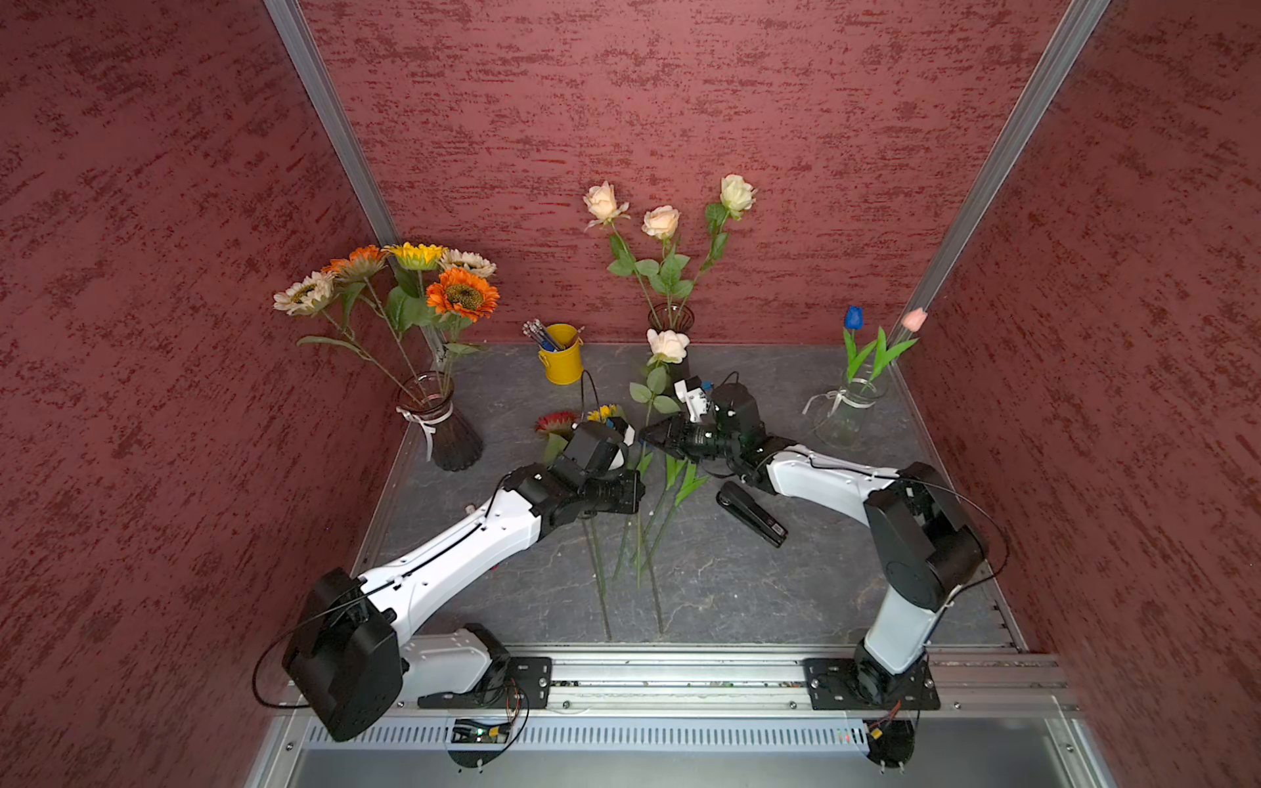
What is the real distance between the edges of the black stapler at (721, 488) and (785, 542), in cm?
15.2
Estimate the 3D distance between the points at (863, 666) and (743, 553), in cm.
26.9
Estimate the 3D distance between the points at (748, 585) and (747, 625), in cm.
6.8
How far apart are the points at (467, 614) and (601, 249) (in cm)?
76.2
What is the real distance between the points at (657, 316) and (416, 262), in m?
0.466
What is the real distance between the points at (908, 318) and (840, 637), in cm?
57.6
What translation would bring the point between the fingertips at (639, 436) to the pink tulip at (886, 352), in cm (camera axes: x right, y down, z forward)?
47.8, -15.7, 5.6
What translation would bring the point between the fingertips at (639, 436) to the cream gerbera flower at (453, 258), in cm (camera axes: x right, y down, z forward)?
-31.2, -30.5, -6.3
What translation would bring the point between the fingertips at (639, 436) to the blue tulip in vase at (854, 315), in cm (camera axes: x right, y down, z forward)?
40.1, -22.4, 2.6
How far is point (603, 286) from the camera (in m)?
1.130
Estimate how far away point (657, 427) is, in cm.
83.8
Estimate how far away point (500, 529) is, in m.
0.515
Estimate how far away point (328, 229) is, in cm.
83.7
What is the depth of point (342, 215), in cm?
87.9
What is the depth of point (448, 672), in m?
0.574
